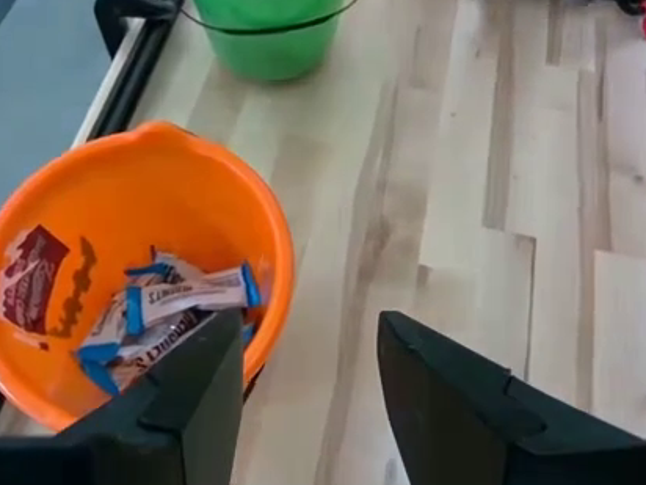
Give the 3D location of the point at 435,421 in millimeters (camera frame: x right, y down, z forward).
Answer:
(17, 28, 81)

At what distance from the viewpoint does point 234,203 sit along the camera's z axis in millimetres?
305

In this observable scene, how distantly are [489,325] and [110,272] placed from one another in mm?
282

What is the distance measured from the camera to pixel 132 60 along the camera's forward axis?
0.459 metres

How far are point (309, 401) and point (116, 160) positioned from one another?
208mm

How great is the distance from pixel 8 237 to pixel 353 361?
24.2cm

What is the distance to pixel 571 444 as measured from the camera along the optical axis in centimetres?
6.0

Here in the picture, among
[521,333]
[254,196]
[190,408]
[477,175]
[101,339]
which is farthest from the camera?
[477,175]

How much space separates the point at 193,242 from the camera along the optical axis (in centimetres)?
36.0

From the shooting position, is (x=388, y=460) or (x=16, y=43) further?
(x=16, y=43)

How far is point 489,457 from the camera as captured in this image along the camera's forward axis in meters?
0.067

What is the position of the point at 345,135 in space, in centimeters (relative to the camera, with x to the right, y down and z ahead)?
(1.9, -9.4, 45.6)

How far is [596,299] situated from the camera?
1.334 feet

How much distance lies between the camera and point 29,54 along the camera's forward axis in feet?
5.051

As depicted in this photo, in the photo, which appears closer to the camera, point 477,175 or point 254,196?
point 254,196

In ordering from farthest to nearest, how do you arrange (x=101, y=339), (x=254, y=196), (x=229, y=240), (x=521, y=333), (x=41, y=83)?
(x=41, y=83) > (x=521, y=333) > (x=229, y=240) > (x=101, y=339) > (x=254, y=196)

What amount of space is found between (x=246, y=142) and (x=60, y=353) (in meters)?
0.239

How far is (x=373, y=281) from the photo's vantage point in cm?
40.1

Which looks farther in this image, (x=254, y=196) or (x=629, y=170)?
(x=629, y=170)

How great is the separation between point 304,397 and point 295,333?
4.7cm

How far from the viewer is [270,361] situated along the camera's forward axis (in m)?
0.370

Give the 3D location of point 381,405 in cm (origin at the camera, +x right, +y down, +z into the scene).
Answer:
(4.0, 11.5, 36.3)
